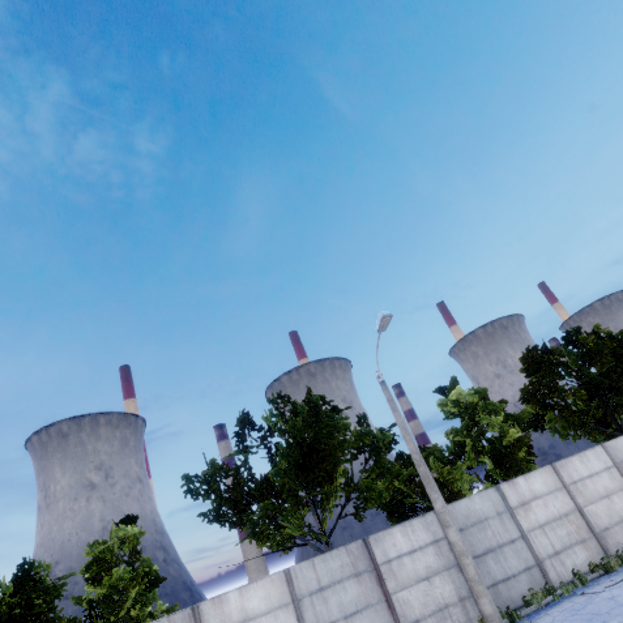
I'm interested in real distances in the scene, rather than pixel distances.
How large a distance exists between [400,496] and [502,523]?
606 cm

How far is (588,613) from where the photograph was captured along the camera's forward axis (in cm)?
1105

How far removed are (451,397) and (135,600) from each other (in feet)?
53.2

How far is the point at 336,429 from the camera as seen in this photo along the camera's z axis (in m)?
18.5

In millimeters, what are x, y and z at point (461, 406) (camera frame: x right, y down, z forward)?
(7205, 4791, 19953)

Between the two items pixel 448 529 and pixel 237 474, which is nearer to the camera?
pixel 448 529

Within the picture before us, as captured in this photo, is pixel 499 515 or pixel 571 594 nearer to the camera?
pixel 571 594

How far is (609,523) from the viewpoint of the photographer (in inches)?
626

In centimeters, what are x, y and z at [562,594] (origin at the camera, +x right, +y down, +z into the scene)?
(829, 950, 1330)

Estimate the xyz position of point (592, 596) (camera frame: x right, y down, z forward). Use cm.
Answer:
(851, 875, 1222)

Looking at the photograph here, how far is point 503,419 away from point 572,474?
3.41 metres

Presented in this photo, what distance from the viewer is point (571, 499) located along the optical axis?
16.2 meters

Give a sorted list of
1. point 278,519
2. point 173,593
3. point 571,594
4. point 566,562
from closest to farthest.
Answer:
1. point 571,594
2. point 566,562
3. point 278,519
4. point 173,593

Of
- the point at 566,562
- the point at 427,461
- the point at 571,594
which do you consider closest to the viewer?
the point at 571,594

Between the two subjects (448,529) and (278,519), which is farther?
(278,519)

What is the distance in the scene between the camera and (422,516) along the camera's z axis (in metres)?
14.6

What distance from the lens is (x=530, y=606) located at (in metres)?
12.9

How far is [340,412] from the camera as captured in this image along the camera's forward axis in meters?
19.3

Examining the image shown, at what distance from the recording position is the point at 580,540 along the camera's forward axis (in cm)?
1530

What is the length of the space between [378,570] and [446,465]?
8472 mm

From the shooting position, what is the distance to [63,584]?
1586 centimetres

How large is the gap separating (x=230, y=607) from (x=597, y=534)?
45.2 ft

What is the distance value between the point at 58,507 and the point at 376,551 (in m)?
85.3
